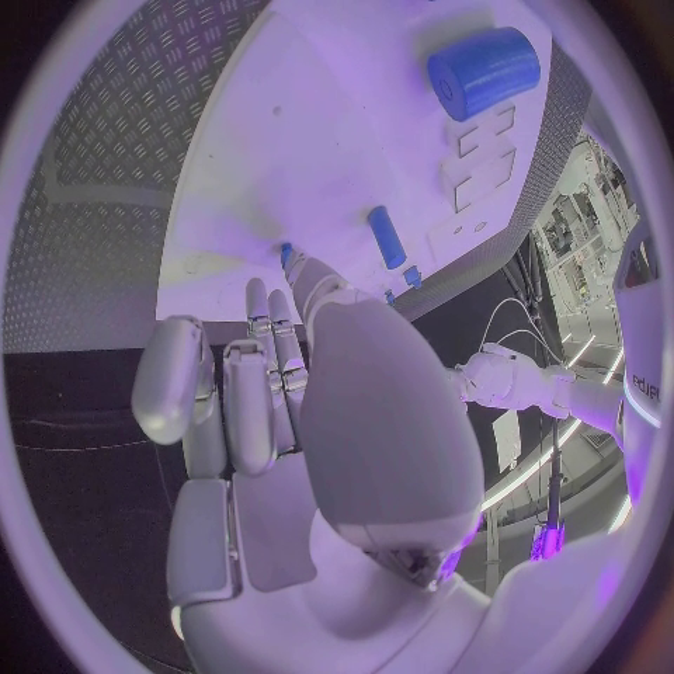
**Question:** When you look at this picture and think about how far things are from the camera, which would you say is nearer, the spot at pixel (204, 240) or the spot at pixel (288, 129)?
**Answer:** spot at pixel (288, 129)

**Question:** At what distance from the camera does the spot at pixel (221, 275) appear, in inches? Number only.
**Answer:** 5.9

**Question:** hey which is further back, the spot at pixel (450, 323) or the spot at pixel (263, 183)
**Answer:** spot at pixel (450, 323)

